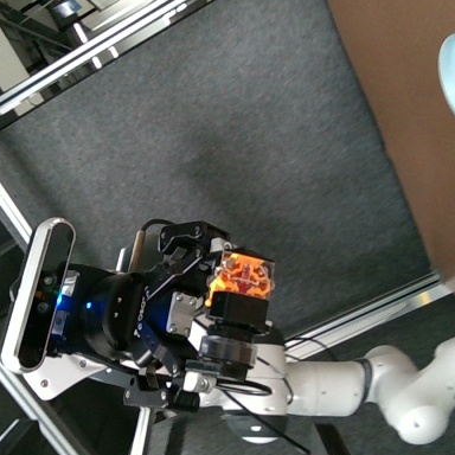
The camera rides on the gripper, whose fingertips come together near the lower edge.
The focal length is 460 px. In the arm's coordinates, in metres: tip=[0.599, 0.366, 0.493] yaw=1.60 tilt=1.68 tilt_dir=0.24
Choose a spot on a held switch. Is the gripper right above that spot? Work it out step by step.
Held switch: pixel (239, 282)
Spot straight below the gripper: right of the image
Offset right in the image: about 0.014 m, ignoring height (the point only appears left of the landing spot because of the viewpoint)
Offset up in the image: about -0.139 m
Image right, in the arm's axes = (cos(yaw), sin(yaw)) = (cos(1.60), sin(1.60)) = (-0.029, 1.000)
Image up, in the arm's axes = (-sin(yaw), cos(yaw)) = (-1.000, -0.029)
Move = offset right * image right + offset up * image up = 0.014 * (-0.029, 1.000) + (-0.139) * (-1.000, -0.029) = (0.139, 0.018) m
New position = tip + move = (0.599, 0.366) + (0.139, 0.018) = (0.738, 0.384) m
Distance to move = sqrt(0.139^2 + 0.018^2) = 0.140 m
Lined up (within 0.02 m)? 0.140 >= 0.02, so no
